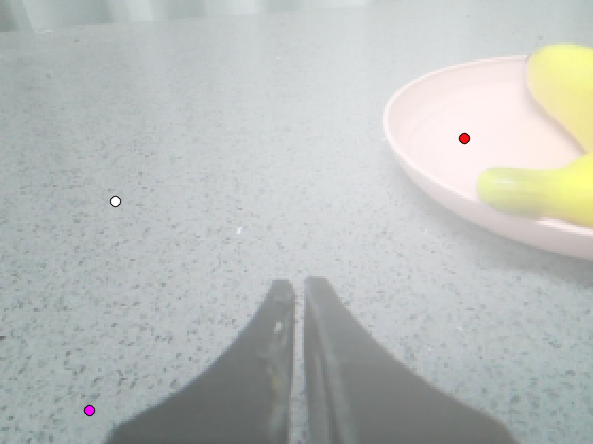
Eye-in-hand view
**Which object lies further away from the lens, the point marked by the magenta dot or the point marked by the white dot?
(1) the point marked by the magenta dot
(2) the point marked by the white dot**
(2)

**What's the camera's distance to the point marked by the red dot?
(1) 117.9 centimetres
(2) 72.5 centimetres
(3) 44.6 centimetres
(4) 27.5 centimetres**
(4)

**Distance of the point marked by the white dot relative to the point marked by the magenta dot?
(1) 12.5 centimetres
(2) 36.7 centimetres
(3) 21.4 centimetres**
(1)

